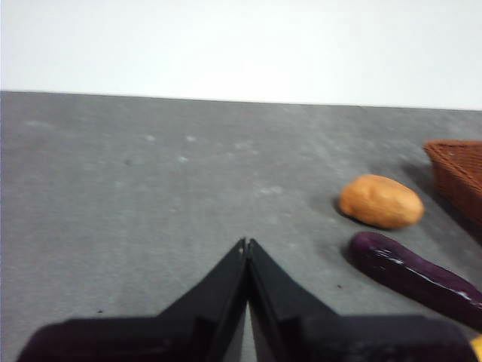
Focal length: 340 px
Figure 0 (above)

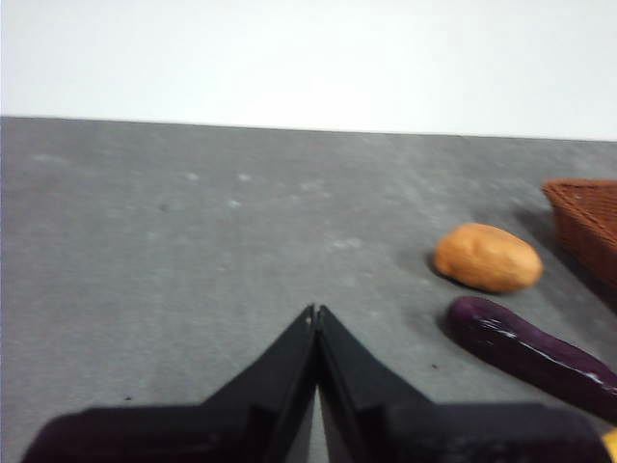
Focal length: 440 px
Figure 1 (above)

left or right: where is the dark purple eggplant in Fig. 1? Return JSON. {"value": "right"}
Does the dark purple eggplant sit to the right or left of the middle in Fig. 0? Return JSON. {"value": "right"}
